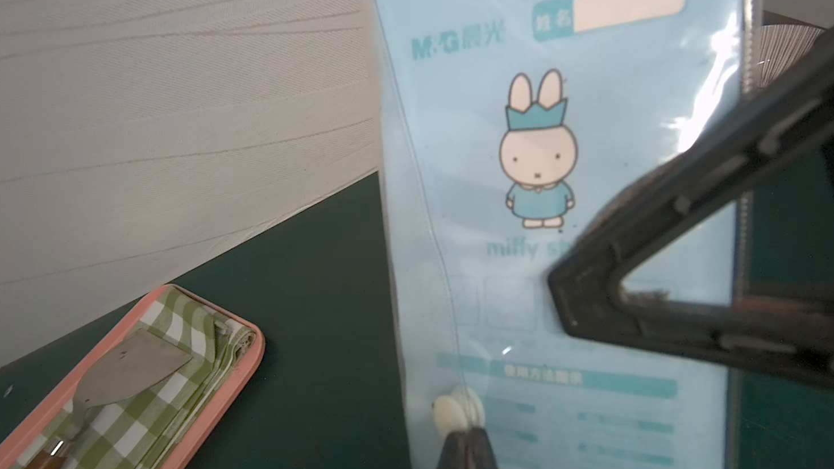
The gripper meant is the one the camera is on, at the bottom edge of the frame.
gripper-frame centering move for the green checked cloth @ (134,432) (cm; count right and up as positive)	(-30.6, -21.8)
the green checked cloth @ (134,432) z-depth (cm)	35.3
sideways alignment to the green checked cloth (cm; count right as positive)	-30.6
